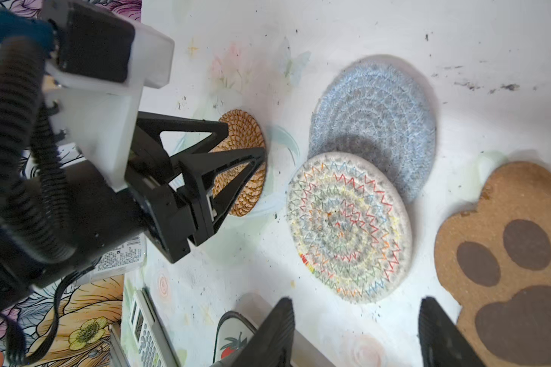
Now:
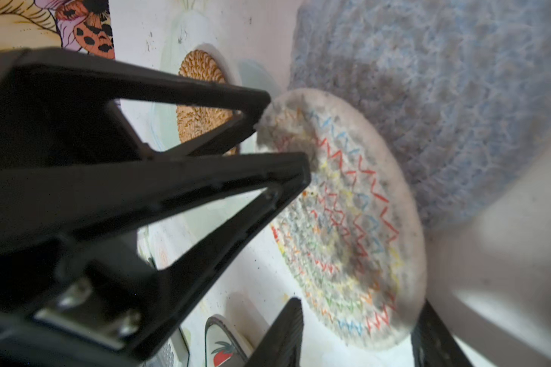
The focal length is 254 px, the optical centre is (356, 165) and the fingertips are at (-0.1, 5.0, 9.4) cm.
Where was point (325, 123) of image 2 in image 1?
[341, 166]
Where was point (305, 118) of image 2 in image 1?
[327, 168]
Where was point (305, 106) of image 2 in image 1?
[327, 161]
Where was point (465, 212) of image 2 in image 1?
[413, 192]
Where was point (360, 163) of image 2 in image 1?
[365, 179]
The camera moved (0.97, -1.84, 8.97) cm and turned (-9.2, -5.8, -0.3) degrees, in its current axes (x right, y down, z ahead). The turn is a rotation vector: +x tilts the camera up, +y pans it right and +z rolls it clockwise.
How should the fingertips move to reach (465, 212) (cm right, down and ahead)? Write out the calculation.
Match in image 1: (413, 192)
Lens distortion: small, but non-square pixels can throw off triangulation
Depth ≈ 7.8 cm
Right of the camera = (x - centre x) * depth / focal length = (465 - 356) * 7.8 / 254 = 3.3 cm
Down from the camera = (y - centre y) * depth / focal length = (212 - 165) * 7.8 / 254 = 1.4 cm
From the fingertips = (right, down, depth) - fingertips = (3.3, 1.4, 7.8) - (-0.1, 5.0, 9.4) = (3.4, -3.6, -1.6) cm
Would the fingertips close on that exact spot? no
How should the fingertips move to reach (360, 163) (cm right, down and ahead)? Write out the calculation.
Match in image 1: (365, 179)
Lens distortion: small, but non-square pixels can throw off triangulation
Depth ≈ 8.2 cm
Right of the camera = (x - centre x) * depth / focal length = (360 - 356) * 8.2 / 254 = 0.1 cm
Down from the camera = (y - centre y) * depth / focal length = (163 - 165) * 8.2 / 254 = -0.1 cm
From the fingertips = (right, down, depth) - fingertips = (0.1, -0.1, 8.2) - (-0.1, 5.0, 9.4) = (0.2, -5.1, -1.2) cm
Would the fingertips close on that exact spot? no
